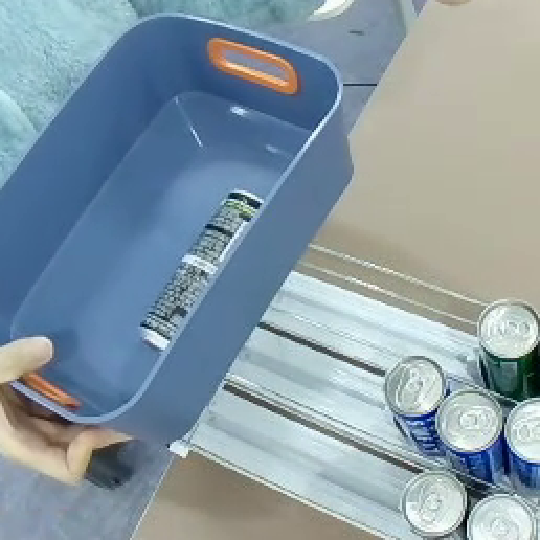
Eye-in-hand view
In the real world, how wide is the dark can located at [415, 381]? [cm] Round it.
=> 4
